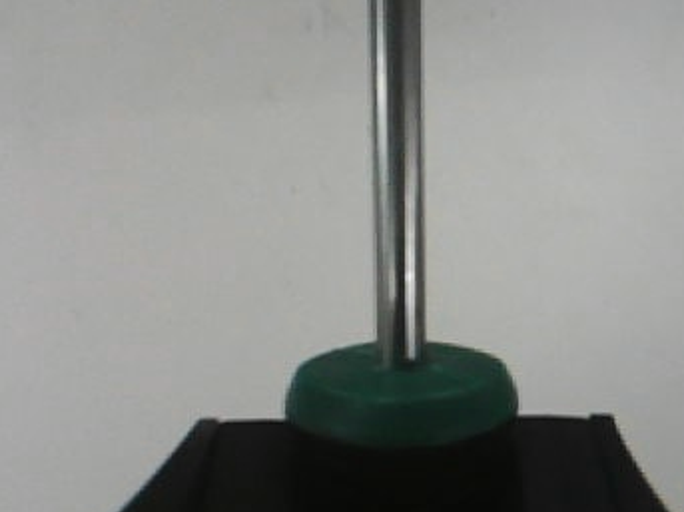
the surface at (x=26, y=34)/the surface at (x=663, y=509) closer to camera: the surface at (x=663, y=509)
the surface at (x=162, y=397)/the surface at (x=669, y=142) closer to camera: the surface at (x=162, y=397)
estimated depth of the surface at (x=513, y=271): 448 mm
camera range to the surface at (x=224, y=246): 429 mm
